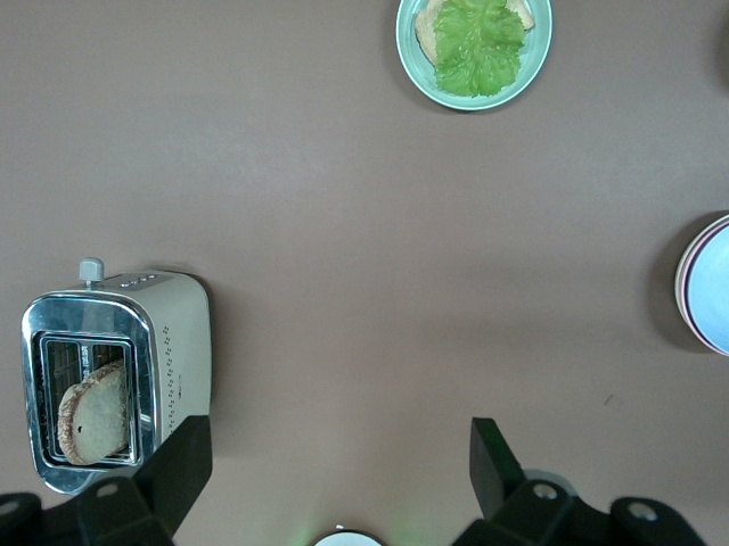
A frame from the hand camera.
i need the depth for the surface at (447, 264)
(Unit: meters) 0.634 meters.
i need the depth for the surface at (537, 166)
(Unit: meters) 0.608 meters.
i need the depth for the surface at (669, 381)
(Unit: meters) 0.652 meters.
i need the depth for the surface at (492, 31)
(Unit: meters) 0.545 meters.
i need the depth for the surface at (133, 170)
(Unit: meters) 0.625 meters.
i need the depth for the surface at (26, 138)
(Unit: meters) 0.622 meters.
